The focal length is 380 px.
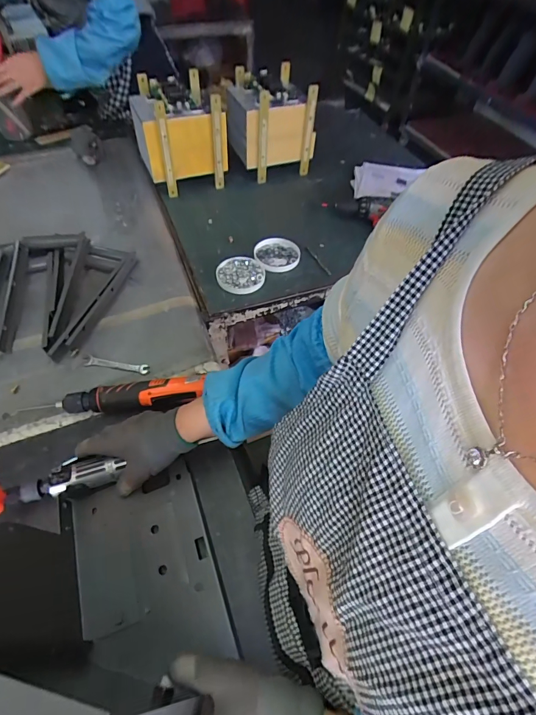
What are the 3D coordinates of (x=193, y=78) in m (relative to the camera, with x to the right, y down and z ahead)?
(-0.221, -0.827, 1.114)

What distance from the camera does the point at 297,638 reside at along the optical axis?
13.34 inches

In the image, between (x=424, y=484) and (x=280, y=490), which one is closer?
(x=424, y=484)

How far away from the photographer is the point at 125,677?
1.342 ft

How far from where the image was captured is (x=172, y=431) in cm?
48.2

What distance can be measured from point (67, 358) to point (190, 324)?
229 millimetres

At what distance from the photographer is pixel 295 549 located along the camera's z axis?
29.6cm

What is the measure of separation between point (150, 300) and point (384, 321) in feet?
2.04

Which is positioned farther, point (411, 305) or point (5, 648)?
point (5, 648)

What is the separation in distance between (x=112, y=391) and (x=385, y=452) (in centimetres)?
48.7

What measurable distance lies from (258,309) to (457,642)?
660 millimetres

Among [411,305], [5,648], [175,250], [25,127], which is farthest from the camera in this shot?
[25,127]

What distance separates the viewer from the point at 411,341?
227 mm

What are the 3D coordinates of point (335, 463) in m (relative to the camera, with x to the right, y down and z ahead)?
(0.045, 0.071, 0.249)

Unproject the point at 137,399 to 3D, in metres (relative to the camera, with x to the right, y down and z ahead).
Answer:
(-0.207, 0.066, 0.595)

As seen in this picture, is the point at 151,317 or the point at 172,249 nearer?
the point at 151,317

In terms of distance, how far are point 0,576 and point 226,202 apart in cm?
97.1

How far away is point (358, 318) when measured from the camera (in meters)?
0.30

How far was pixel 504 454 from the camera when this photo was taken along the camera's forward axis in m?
0.17

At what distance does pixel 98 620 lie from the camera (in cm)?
43.8

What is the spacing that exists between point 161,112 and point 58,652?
1168mm

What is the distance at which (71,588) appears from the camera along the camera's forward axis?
16.61 inches

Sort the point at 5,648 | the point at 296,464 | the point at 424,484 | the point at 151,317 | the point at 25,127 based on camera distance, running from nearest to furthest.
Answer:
the point at 424,484 → the point at 296,464 → the point at 5,648 → the point at 151,317 → the point at 25,127
